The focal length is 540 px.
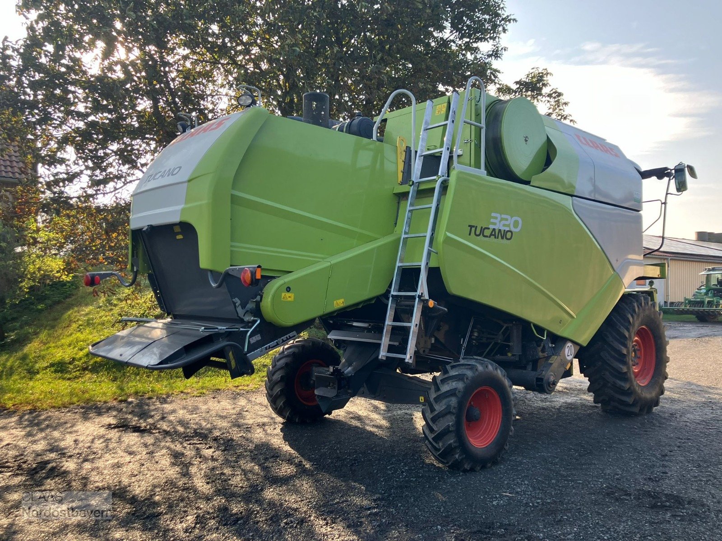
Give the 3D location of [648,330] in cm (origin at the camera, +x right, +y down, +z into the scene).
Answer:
(356, 74, 671)

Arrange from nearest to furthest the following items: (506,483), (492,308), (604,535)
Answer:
(604,535) < (506,483) < (492,308)

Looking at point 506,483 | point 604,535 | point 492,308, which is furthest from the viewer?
point 492,308

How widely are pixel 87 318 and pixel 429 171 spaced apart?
10100mm

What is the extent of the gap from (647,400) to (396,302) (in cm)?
360

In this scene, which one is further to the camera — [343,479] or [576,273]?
[576,273]

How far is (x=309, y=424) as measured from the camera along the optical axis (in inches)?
232

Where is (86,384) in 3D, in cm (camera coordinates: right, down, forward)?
(-409, 170, 809)

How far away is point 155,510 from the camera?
3.65 m

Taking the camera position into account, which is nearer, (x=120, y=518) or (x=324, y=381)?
(x=120, y=518)

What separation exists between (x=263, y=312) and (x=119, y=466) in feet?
6.41

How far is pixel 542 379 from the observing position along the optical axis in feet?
17.2

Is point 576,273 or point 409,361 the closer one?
point 409,361

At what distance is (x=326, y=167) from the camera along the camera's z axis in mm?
4480

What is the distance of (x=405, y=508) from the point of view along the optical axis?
12.1 ft

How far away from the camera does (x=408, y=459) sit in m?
4.73

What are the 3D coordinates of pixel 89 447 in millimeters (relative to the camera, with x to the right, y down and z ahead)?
(-2577, 1682, 5141)

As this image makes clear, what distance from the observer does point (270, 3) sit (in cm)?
848

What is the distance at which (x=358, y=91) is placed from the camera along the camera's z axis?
9.59m

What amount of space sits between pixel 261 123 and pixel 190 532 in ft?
9.51

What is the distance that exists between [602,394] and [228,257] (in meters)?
4.56

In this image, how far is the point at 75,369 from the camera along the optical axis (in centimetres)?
887

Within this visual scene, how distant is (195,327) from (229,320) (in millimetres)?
254
